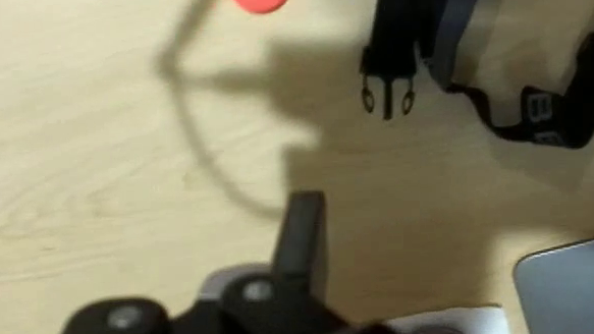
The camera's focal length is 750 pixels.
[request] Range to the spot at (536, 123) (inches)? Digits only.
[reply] 16.4
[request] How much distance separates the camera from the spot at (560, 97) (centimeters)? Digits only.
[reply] 41.3
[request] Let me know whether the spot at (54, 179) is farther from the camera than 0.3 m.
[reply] yes
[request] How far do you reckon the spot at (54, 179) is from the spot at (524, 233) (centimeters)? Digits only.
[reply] 31.3
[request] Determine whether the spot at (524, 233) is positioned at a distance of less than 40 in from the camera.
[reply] yes
